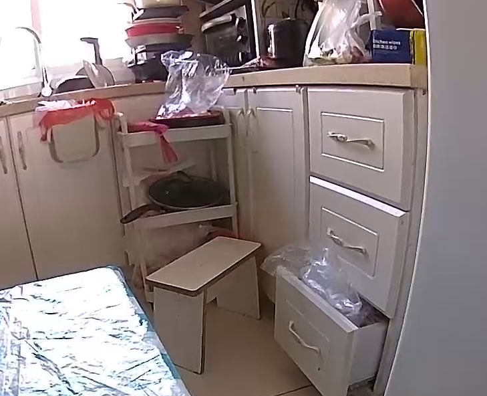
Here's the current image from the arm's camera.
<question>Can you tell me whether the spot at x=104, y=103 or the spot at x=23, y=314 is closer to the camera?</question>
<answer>spot at x=23, y=314</answer>
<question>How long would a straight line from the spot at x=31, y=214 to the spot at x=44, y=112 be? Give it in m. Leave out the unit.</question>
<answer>0.40</answer>
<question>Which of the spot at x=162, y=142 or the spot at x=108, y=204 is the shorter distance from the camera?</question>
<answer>spot at x=162, y=142</answer>
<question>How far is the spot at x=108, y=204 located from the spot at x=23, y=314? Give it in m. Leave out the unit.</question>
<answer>0.95</answer>
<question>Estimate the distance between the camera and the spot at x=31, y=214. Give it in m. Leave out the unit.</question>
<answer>1.36</answer>
